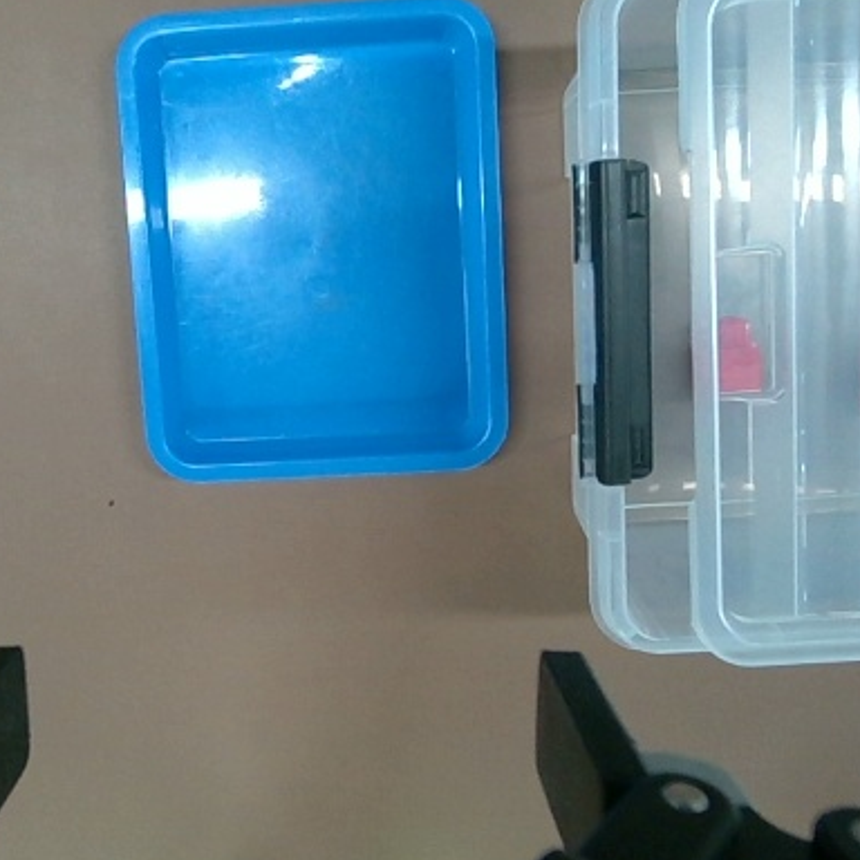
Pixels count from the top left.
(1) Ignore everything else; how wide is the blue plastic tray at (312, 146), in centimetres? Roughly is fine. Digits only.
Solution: 26
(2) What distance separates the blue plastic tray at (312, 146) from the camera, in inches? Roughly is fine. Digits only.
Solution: 25
